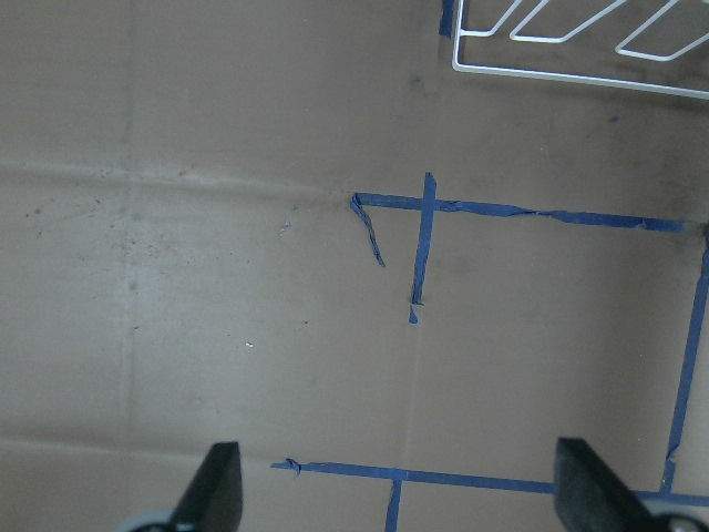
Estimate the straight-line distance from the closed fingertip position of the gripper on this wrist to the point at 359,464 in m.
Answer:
0.325

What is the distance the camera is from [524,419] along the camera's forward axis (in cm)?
45.3

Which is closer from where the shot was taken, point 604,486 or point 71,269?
point 604,486

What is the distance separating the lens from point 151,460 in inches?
18.28

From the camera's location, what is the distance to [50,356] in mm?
453

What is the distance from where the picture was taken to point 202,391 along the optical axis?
45.5 cm

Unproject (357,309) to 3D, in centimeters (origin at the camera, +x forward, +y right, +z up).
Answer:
(44.3, 0.0, -3.8)

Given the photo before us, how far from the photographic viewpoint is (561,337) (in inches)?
17.44

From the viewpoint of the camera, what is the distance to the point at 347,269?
1.440ft

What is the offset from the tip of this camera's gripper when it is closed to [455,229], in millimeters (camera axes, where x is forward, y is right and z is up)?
(273, 71, 88)

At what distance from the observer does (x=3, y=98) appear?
425 millimetres

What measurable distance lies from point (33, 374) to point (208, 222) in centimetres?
21.0

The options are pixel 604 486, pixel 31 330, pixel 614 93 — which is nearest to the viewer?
pixel 604 486

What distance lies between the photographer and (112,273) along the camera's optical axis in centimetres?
44.3

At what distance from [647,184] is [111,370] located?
1.591ft

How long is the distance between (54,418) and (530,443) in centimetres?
42.5

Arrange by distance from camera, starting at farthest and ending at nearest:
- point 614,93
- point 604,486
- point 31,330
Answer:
point 31,330, point 614,93, point 604,486

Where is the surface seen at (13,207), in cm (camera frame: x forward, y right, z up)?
(43.7, -29.2, 5.0)

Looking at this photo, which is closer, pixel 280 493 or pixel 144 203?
pixel 144 203

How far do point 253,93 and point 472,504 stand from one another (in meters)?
0.405

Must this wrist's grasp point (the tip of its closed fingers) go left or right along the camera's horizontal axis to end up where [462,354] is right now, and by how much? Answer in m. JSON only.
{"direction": "right", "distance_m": 0.080}

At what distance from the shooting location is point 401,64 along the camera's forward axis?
0.417 m

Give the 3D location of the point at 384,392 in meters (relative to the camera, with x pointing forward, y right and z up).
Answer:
(0.452, 0.025, -0.111)

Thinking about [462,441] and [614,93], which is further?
[462,441]

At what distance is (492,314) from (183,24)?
0.350m

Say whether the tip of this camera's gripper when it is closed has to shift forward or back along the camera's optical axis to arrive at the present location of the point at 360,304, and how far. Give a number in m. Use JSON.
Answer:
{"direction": "forward", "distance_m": 0.282}

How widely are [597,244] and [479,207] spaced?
10.5cm
